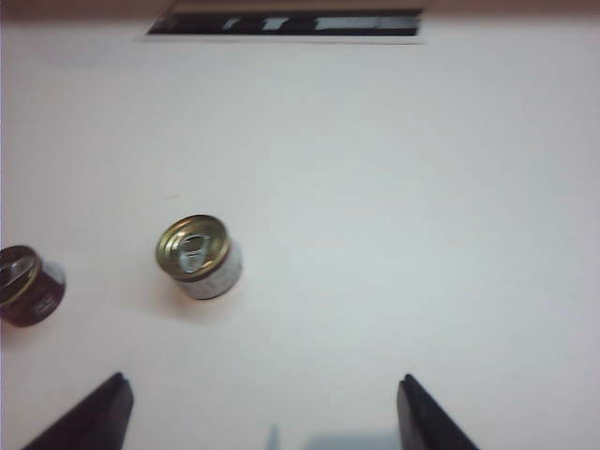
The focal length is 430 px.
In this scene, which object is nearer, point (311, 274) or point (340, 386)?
point (340, 386)

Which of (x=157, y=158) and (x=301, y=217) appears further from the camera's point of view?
(x=157, y=158)

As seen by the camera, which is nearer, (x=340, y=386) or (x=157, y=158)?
(x=340, y=386)

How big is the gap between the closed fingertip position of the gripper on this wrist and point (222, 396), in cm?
20.2

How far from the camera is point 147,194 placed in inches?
15.90

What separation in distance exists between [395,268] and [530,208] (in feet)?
0.37

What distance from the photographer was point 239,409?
0.27 metres

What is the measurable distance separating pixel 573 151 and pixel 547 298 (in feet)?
0.46

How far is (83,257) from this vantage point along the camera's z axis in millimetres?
371

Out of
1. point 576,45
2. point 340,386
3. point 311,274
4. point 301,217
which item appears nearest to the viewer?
point 340,386

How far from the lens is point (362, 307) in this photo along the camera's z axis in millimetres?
297

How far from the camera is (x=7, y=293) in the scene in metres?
0.31

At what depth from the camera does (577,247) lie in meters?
0.30

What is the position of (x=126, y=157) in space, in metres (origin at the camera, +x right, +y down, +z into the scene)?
(-0.186, -0.069, 0.444)

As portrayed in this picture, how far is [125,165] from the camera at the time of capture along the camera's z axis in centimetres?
43.6

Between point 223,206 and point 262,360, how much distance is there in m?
0.15

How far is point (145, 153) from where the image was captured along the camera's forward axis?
442 mm

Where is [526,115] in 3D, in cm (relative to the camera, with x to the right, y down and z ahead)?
(19.6, -9.6, 37.9)

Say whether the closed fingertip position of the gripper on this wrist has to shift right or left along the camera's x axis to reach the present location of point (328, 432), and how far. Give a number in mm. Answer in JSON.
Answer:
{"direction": "right", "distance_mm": 23}

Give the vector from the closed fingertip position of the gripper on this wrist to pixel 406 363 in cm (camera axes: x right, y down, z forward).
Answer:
(7.3, 5.1, 17.4)

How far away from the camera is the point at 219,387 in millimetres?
282

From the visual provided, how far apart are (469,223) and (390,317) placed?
9.8 cm

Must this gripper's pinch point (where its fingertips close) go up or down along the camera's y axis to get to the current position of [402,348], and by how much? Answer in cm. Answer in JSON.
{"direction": "down", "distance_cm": 4.3}

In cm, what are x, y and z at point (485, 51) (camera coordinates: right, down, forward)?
(18.7, -17.9, 44.6)

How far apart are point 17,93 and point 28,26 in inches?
8.14

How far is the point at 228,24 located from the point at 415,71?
10.92 inches

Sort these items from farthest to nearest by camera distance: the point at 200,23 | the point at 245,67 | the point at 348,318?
the point at 200,23 → the point at 245,67 → the point at 348,318
